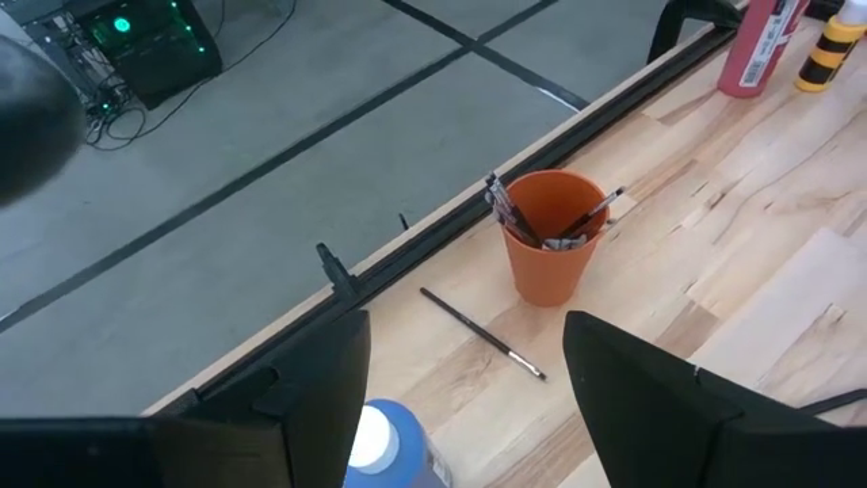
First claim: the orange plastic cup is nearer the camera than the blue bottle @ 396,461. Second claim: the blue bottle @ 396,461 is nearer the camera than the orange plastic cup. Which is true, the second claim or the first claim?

the second claim

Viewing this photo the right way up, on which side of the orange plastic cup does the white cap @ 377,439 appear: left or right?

left

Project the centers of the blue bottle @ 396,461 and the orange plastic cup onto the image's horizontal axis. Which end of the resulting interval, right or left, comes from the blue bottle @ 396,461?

left

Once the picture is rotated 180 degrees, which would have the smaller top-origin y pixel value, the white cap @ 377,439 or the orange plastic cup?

the white cap

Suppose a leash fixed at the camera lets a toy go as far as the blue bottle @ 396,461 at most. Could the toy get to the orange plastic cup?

no

